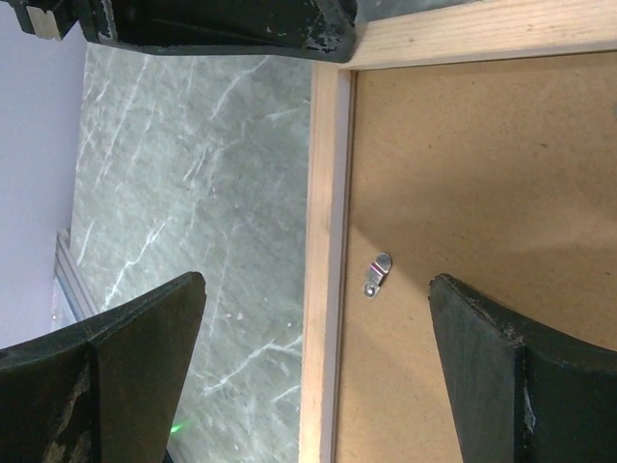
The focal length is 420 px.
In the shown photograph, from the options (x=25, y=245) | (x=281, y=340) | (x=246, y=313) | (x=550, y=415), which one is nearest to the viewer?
(x=550, y=415)

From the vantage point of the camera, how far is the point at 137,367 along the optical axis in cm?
10.1

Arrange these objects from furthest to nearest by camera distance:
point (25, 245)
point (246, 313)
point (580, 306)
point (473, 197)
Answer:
point (25, 245)
point (246, 313)
point (473, 197)
point (580, 306)

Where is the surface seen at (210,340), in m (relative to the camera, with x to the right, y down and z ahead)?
(-0.070, 0.079, 0.306)

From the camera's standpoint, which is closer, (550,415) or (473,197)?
(550,415)

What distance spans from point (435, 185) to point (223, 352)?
206mm

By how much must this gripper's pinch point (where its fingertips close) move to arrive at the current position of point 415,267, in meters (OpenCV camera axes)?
(0.038, -0.004, 0.010)

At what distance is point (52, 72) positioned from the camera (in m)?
0.42

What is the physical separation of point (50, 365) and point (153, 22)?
0.11 meters

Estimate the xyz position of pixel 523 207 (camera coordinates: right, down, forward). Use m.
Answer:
(0.067, -0.007, 0.127)

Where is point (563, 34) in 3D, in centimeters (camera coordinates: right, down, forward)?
(6.7, -5.2, 10.5)

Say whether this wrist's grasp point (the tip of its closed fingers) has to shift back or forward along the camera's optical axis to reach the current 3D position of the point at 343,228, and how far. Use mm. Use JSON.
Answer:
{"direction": "forward", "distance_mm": 31}

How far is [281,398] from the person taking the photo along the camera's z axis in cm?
25.1

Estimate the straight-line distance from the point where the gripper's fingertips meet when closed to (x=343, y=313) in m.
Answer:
0.05

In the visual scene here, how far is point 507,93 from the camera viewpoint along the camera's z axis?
126mm

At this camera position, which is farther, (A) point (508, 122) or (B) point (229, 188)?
(B) point (229, 188)

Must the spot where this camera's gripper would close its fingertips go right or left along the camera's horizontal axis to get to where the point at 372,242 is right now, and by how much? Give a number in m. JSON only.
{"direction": "right", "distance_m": 0.023}

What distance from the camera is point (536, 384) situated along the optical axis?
70 millimetres

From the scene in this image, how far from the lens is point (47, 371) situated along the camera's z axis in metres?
0.07

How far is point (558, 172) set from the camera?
118 mm

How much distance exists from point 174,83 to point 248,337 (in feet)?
0.59

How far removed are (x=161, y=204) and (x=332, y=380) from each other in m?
0.21

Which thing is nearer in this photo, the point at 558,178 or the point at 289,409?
the point at 558,178

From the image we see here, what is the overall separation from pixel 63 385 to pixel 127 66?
33.4cm

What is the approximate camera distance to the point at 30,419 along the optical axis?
0.220 feet

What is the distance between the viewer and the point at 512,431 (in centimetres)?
7.9

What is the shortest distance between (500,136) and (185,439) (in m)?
0.35
